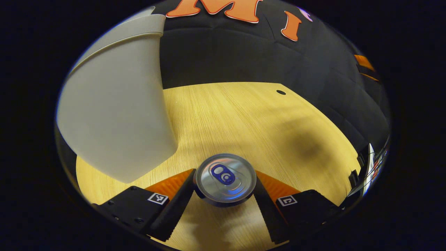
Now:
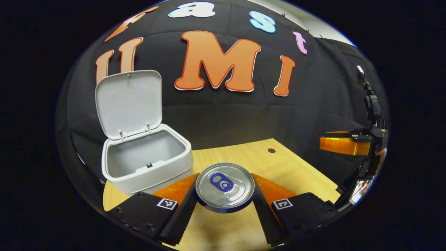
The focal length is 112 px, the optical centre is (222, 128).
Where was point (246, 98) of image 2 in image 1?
[250, 29]
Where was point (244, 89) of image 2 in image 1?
[247, 20]
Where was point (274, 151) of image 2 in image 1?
[284, 93]
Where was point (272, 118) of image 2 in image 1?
[281, 58]
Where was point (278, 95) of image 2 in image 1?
[287, 37]
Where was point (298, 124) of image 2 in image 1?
[307, 76]
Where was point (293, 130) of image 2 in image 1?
[302, 82]
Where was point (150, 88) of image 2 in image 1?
out of view
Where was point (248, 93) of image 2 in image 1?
[252, 25]
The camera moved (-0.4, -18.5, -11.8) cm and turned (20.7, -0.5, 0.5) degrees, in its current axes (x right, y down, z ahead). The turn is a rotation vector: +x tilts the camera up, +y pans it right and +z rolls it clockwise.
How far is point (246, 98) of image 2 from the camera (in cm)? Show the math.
Match in image 1: (250, 29)
Lens distortion: too large to triangulate
Estimated depth ≈ 53.4 cm
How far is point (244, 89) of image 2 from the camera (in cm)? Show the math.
Match in image 1: (247, 20)
Lens distortion: too large to triangulate
Estimated depth ≈ 49.5 cm
